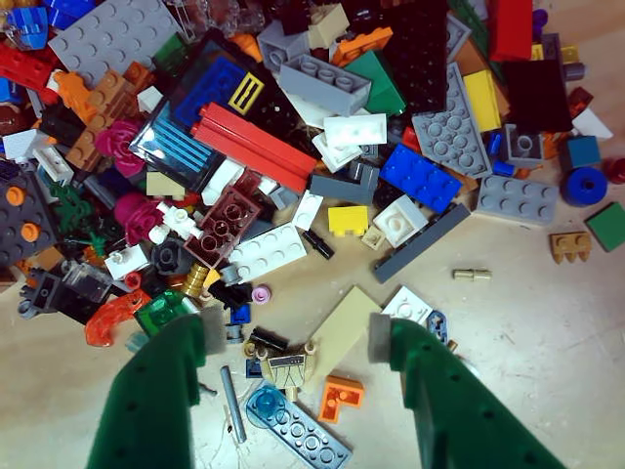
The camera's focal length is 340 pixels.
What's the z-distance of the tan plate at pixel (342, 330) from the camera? 23.8 cm
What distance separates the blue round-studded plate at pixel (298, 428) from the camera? 22.7 cm
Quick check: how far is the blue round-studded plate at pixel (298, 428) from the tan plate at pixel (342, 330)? 7.0 cm
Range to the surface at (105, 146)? 22.9 cm
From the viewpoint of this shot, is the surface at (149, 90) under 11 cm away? no
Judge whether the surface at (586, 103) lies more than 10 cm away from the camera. yes
